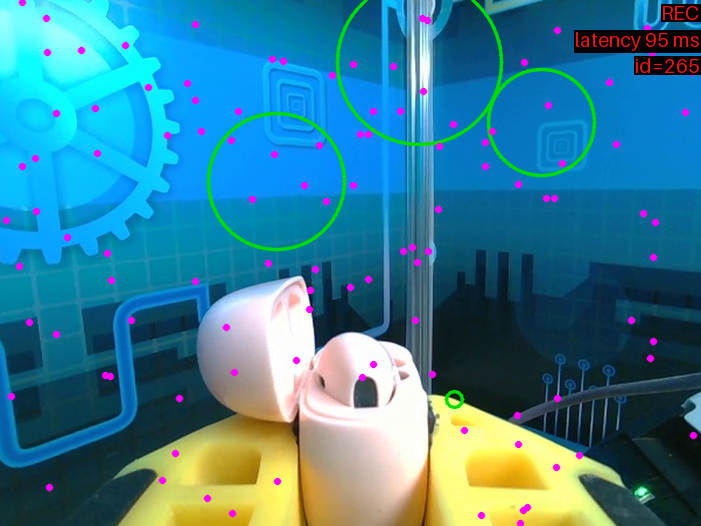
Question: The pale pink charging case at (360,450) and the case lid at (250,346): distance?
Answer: 2.3 cm.

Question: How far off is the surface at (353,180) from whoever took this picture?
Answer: 76.9 cm.

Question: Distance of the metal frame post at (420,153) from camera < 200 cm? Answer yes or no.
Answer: Yes.

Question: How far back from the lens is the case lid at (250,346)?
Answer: 7.3 cm.

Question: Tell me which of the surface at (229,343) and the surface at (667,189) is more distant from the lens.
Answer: The surface at (667,189).

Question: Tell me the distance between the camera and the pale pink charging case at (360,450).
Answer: 6.6 cm.

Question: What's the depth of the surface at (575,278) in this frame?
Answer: 70.5 cm.

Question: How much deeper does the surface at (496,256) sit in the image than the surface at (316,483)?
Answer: 72.5 cm.

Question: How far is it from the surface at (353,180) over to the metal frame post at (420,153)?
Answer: 15.9 cm.

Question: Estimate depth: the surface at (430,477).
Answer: 6.9 cm.

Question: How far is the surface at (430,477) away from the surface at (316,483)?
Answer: 1.7 cm.

